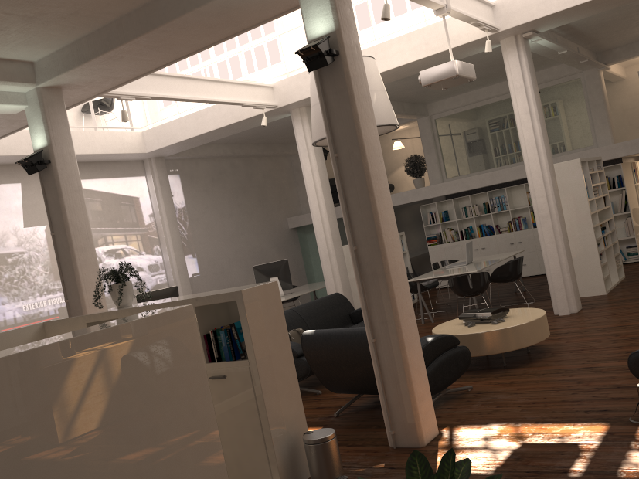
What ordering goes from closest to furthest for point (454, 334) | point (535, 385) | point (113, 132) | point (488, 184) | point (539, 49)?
point (535, 385) < point (454, 334) < point (539, 49) < point (113, 132) < point (488, 184)

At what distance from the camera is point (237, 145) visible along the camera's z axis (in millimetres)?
20079

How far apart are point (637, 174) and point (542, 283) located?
465 centimetres

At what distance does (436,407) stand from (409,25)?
8.24 metres

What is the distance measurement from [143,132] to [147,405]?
1216 centimetres

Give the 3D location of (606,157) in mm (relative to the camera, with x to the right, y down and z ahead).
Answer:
(6949, -1976, 16504)

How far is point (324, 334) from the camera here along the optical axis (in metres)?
8.16

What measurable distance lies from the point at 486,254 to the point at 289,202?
6.74 metres

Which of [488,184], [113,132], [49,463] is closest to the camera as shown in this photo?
[49,463]

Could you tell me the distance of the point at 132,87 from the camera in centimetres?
1101

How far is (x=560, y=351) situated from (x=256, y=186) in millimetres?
13115

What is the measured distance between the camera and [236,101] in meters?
13.0

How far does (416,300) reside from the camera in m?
17.2

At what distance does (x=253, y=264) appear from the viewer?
2035 centimetres

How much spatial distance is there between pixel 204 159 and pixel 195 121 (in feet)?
13.2

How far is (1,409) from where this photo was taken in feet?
14.0

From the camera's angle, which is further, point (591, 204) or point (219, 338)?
point (591, 204)

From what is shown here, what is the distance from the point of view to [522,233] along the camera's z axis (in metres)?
18.3

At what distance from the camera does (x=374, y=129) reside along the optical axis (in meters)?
6.95

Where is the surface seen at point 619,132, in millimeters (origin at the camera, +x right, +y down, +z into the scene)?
(9132, -3260, 20736)

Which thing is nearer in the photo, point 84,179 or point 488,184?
point 84,179

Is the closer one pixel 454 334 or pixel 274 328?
pixel 274 328

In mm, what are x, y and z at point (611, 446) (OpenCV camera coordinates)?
(2484, 1764, 5781)
